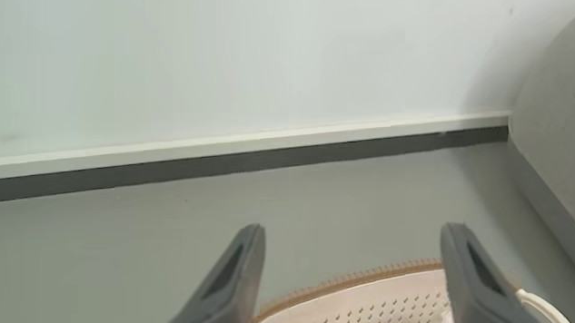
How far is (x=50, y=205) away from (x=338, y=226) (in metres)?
0.375

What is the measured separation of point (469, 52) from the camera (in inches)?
25.02

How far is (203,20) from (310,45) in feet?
0.435

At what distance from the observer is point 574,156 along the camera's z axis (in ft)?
1.641

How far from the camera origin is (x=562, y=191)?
52.0cm

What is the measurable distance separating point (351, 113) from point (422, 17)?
0.547 ft

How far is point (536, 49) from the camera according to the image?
0.662 metres

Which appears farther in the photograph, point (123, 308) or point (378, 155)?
point (378, 155)

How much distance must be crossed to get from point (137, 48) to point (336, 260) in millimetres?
341

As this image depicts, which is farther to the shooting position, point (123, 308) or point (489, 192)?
point (489, 192)

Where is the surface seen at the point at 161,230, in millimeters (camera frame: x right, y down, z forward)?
(-160, 89, 585)

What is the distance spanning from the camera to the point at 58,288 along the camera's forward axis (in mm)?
516

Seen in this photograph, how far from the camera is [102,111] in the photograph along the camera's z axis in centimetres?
56.3

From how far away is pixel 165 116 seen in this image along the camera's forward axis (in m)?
0.589

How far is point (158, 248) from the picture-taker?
1.848ft

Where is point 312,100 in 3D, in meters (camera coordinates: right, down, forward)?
(0.036, -0.084, 0.627)

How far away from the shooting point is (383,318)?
1.389 feet

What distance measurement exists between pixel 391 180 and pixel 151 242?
13.92 inches

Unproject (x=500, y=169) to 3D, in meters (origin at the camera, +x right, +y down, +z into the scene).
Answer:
(0.357, 0.012, 0.709)

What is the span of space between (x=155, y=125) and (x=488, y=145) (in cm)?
55.0

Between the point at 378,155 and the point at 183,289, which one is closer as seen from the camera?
the point at 183,289
